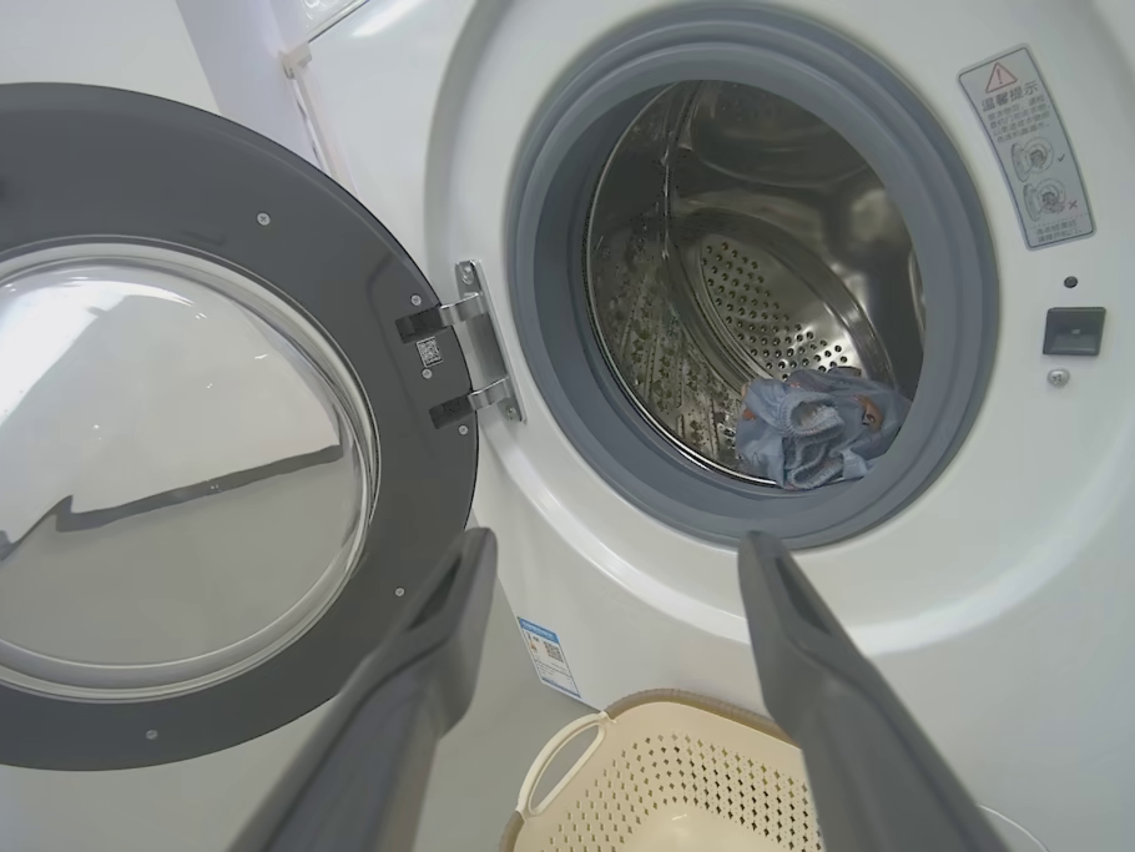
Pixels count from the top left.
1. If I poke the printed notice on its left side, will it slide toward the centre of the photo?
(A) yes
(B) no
B
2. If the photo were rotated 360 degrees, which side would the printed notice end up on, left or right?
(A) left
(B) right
B
